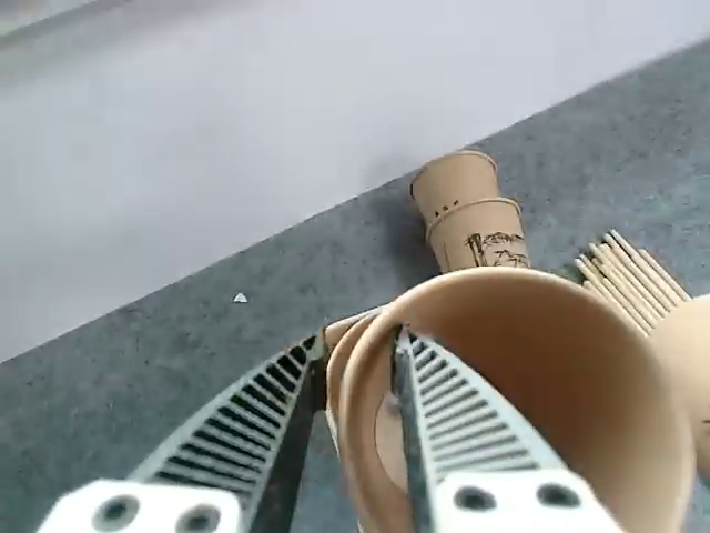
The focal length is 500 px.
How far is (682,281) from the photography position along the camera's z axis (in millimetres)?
375

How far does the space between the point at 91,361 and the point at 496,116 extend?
41.5cm

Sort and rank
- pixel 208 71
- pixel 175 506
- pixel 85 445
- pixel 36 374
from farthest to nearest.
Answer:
1. pixel 36 374
2. pixel 85 445
3. pixel 208 71
4. pixel 175 506

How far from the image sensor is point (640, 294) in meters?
0.37

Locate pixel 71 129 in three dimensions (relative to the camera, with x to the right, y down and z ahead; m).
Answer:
(-0.178, -0.086, 0.317)

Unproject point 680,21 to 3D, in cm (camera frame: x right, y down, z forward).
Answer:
(32.4, -24.2, 49.4)

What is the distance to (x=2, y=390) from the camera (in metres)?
0.41

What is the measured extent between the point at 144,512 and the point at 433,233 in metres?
0.33

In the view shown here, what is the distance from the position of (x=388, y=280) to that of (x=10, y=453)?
31.6 cm

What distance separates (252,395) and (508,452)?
0.05m

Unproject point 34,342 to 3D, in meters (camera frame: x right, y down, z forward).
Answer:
(-0.267, 0.064, 0.420)

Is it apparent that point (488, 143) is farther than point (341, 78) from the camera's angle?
Yes

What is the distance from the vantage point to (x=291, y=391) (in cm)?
11.3

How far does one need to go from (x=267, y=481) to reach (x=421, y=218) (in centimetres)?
37.2

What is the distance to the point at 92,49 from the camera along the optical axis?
0.29 meters

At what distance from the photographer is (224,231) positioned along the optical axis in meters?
0.43

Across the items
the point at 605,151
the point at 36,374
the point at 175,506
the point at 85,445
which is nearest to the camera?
the point at 175,506

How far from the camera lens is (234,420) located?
0.323ft

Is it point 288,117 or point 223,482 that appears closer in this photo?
point 223,482

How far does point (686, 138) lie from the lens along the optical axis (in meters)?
0.45

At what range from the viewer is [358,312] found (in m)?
0.40

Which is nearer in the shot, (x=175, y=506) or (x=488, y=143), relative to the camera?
(x=175, y=506)
